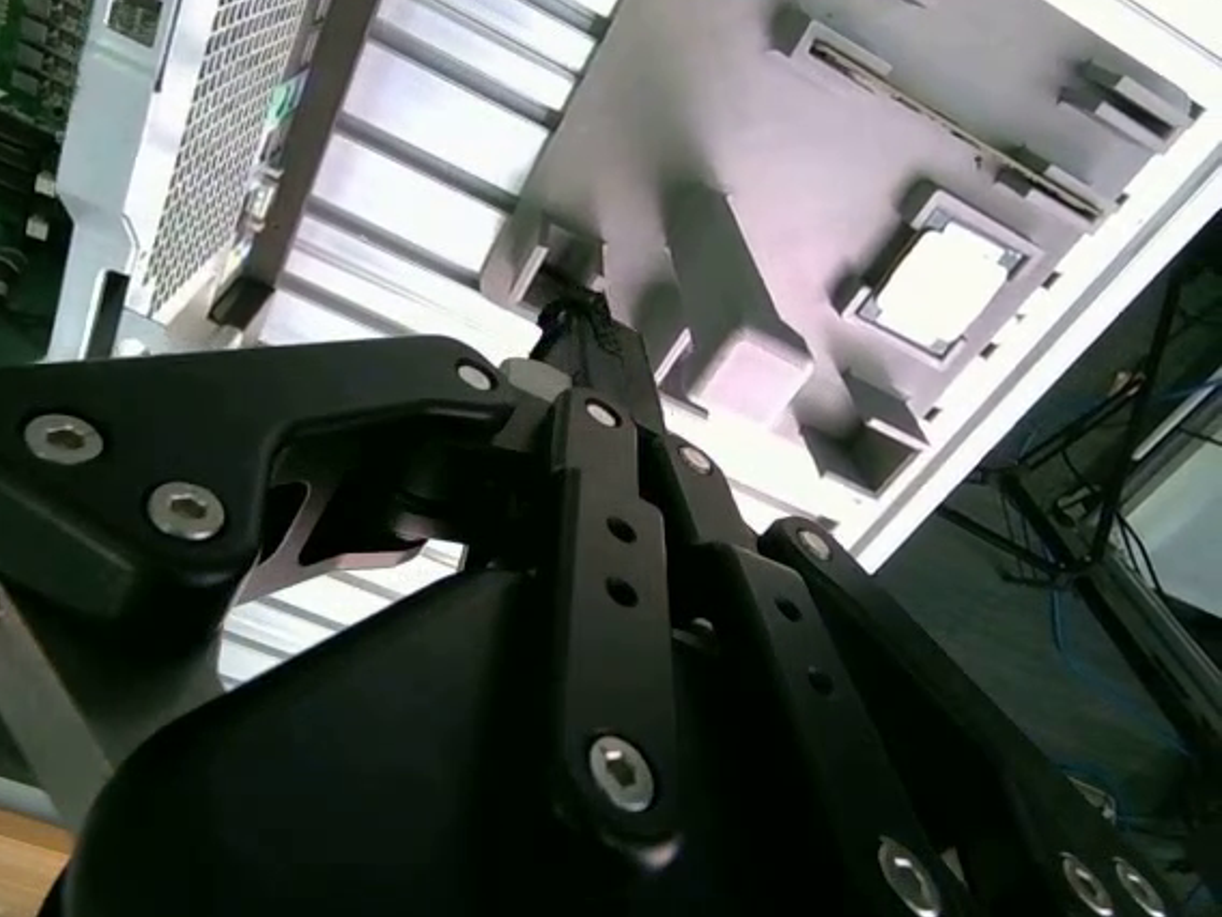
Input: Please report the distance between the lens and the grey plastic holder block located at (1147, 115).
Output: 12.5 inches
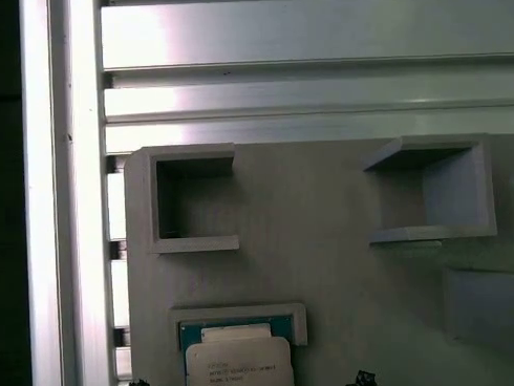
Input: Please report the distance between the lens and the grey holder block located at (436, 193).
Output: 7.0 inches
